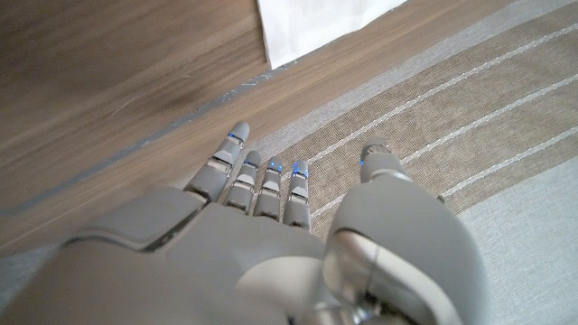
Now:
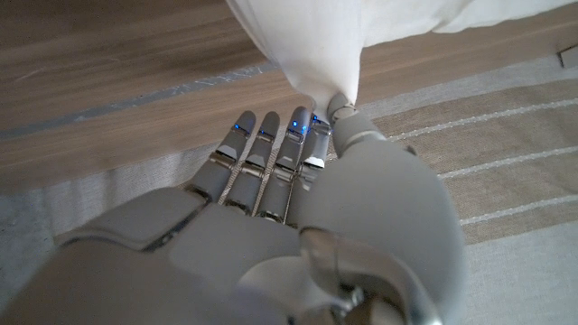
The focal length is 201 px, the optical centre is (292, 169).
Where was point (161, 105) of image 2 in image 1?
[210, 115]
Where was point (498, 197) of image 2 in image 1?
[527, 134]
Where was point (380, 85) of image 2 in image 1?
[392, 52]
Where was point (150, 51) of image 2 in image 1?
[216, 61]
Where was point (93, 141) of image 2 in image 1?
[149, 165]
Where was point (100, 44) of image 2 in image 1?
[182, 63]
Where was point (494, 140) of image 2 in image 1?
[511, 80]
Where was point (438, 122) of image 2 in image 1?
[451, 76]
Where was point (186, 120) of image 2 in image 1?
[225, 127]
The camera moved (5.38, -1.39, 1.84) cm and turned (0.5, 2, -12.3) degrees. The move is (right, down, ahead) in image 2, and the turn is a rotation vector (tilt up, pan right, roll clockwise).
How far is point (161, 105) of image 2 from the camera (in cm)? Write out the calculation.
In image 1: (210, 115)
Lens distortion: small
With the camera's turn undone = (210, 115) rotated by (-0.5, -2, 12.3) degrees = (215, 99)
Parallax in x = 215 - 161 = 54 px
Pixels from centre = 215 - 292 = -77 px
Depth = (focal length · move right - pixels from centre · move ahead) / parallax = (201 · 5.38 - (-77) · 1.84) / 54 = (1081.38 - (-141.68)) / 54 = 1223.06 / 54 = 22.6 cm
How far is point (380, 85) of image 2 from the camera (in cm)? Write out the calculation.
In image 1: (392, 52)
Lens distortion: small, but non-square pixels can throw off triangulation
Depth by eye ≈ 37.2 cm
